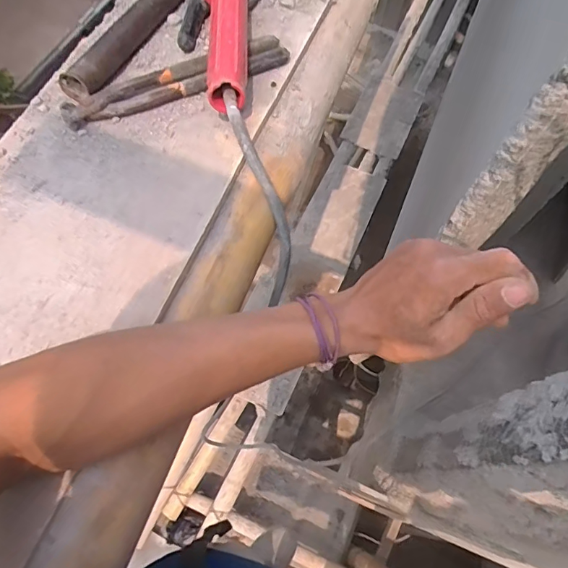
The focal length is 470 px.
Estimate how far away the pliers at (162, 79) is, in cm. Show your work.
Opposite edges: (63, 118), (284, 47)
Physical size across the view ≈ 22.3 cm
Size in the image = √((284 - 63)² + (118 - 47)²) = 232 px
Distance = focal length × physical size / size in the image = 470 × 22.3 / 232 = 45.2 cm
